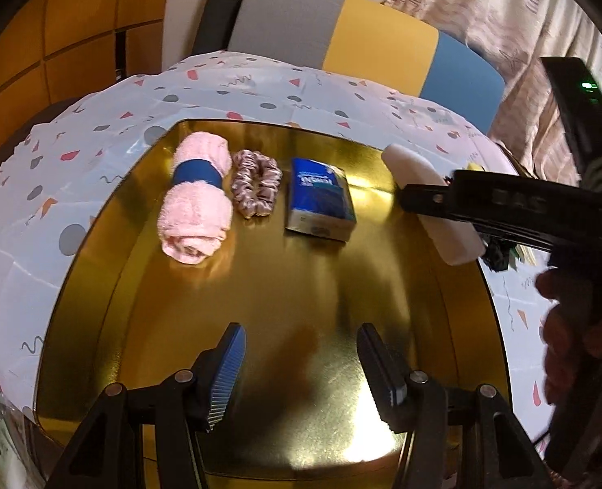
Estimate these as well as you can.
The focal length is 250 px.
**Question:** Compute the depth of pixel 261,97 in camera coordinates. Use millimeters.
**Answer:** about 395 mm

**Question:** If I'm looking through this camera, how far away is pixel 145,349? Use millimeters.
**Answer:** about 123 mm

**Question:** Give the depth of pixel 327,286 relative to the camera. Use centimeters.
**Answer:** about 18.1 cm

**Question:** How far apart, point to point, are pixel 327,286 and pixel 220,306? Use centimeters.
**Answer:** about 7.8 cm

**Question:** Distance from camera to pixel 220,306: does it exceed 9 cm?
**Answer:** yes

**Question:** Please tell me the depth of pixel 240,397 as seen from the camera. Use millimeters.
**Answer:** about 121 mm

